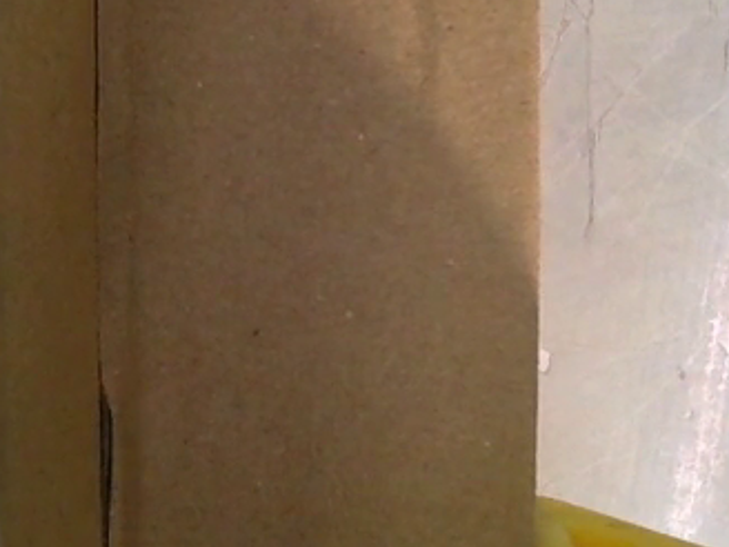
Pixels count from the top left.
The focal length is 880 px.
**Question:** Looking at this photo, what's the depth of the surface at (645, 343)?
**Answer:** 218 mm

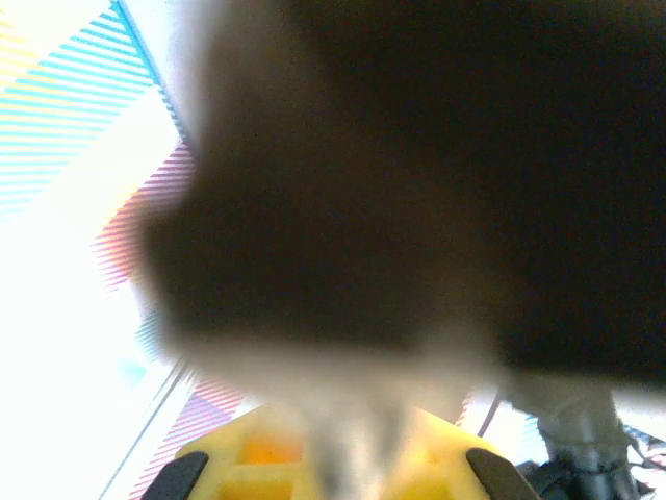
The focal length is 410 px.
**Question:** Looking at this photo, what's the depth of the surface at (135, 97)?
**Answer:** 441 mm

